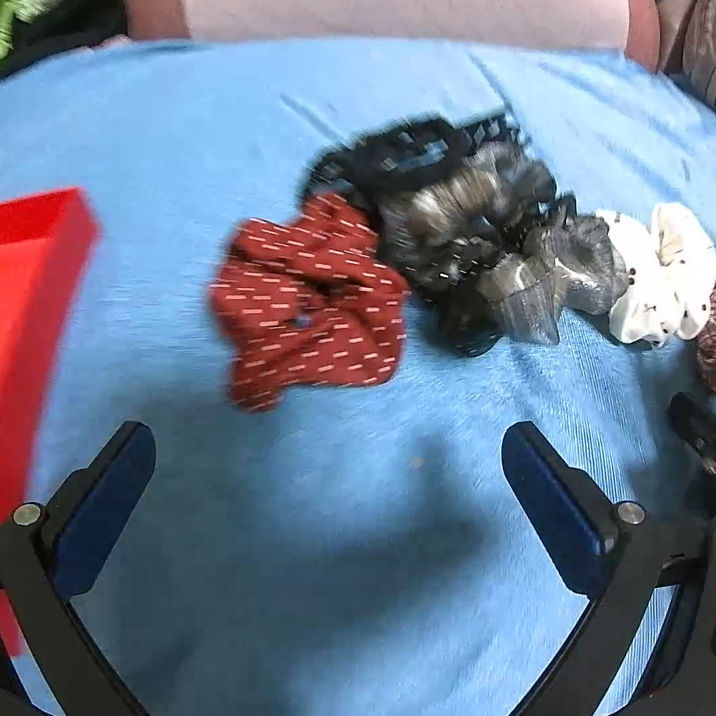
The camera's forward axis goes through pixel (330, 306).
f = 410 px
Prompt: Please state where the dark red dotted scrunchie is relative to the camera as three numbers (x, y, z) in m, using axes x right, y down, z forward.
Response: -0.007, 0.001, 0.154

